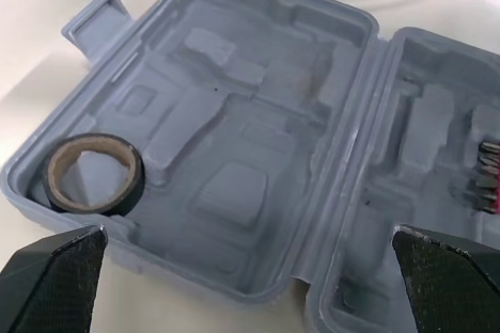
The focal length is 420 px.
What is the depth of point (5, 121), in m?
0.200
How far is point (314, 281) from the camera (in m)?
0.153
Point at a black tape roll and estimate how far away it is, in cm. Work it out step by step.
Position in the image: (67, 149)
Endpoints: (42, 174), (143, 174)
Apparent size = 143 - 42 = 101 px
Actual size: about 4.2 cm
Distance from the camera = focal length * actual size / apparent size = 420 * 4.2 / 101 = 17.5 cm
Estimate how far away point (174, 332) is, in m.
0.153
